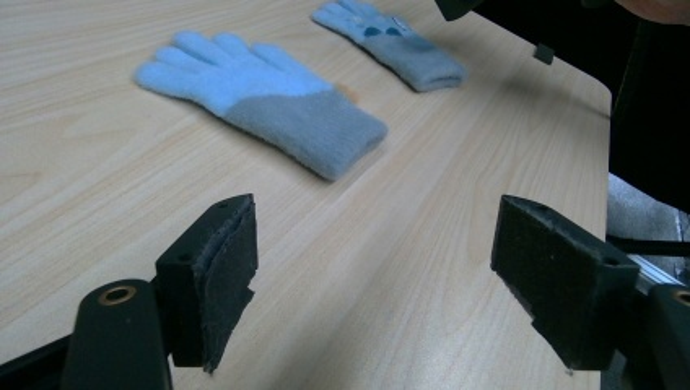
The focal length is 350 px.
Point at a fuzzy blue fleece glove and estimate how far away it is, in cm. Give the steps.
Pixel: (243, 80)
Opposite edges: (169, 46), (371, 147)
Size in pixels = √((371 - 169)² + (147 - 46)²) = 226 px
Actual size ≈ 13.3 cm
Distance from the camera = focal length × actual size / size in pixels = 350 × 13.3 / 226 = 20.6 cm
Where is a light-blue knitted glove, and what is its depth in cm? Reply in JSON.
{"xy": [379, 33], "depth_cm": 28.1}
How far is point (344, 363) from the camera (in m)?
0.125
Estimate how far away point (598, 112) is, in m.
0.331
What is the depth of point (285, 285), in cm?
13.8
